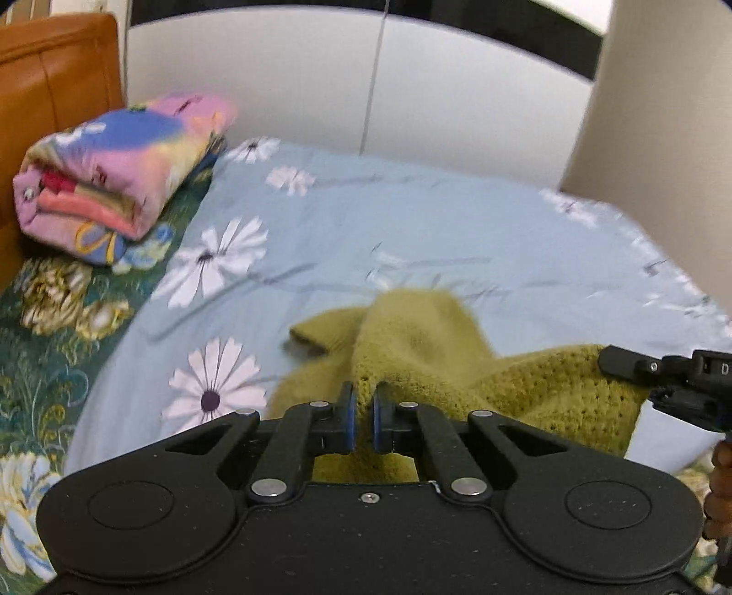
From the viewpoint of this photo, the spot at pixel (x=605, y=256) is 33.0in away.
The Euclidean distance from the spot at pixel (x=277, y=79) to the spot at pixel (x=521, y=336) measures 50.8in.
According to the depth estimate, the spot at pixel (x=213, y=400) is 14.1in from the camera.
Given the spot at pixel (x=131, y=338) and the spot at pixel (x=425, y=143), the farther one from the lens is the spot at pixel (x=425, y=143).
